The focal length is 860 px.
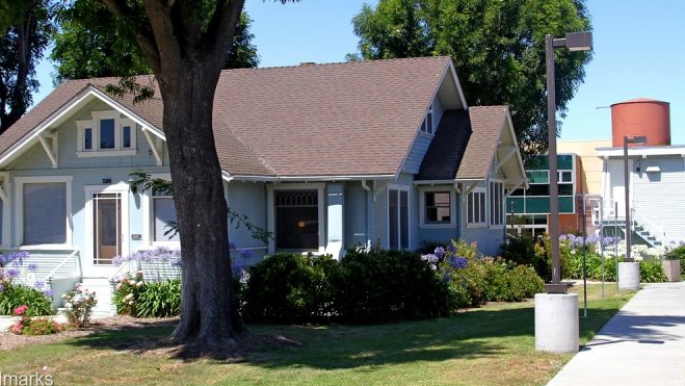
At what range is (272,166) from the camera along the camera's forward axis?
22.3 m

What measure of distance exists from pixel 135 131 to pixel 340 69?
7.85m

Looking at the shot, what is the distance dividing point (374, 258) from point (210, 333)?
5.35m

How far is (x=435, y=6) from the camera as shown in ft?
110

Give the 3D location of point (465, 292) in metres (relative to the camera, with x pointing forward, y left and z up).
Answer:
(20.62, -2.93, -2.38)

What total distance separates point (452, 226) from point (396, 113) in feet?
12.2

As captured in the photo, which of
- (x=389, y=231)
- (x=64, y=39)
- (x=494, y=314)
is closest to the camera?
(x=494, y=314)

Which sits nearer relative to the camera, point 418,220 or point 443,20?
point 418,220

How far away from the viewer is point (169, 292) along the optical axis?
18.8 m

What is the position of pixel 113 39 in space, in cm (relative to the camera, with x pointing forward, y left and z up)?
(1581, 426, 287)

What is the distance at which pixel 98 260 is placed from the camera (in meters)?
21.6

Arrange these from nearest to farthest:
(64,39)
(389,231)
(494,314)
1. (494,314)
2. (389,231)
3. (64,39)

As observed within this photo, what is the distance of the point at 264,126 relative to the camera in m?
24.4

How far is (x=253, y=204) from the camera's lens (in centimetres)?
2191

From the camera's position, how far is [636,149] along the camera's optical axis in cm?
4100

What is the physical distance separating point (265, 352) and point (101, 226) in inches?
385

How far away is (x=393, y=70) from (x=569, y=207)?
94.4 feet

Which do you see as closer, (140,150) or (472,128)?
(140,150)

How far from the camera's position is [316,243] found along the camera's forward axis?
2230 cm

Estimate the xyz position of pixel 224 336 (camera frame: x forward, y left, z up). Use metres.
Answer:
(13.53, 1.88, -2.27)

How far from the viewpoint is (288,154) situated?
2269 centimetres

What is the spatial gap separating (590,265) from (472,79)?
8.17 meters

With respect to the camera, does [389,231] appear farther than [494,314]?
Yes
